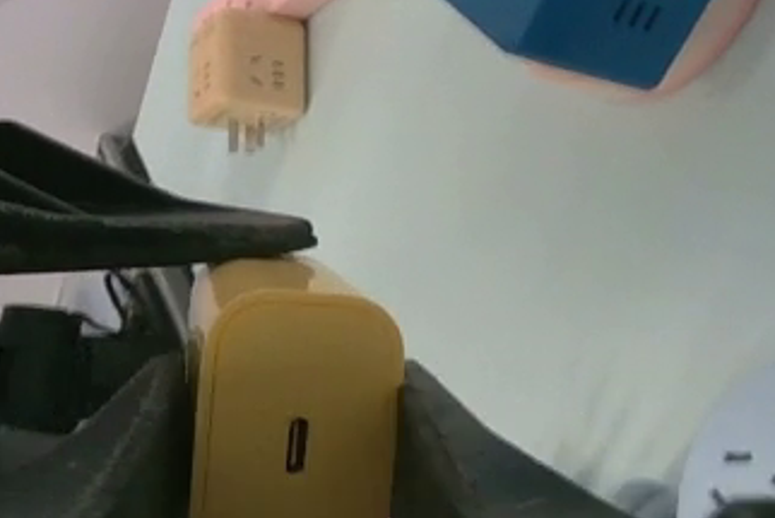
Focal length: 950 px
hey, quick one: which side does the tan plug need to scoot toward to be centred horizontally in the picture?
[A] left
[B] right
[B]
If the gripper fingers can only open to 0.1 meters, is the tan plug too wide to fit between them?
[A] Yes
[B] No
[B]
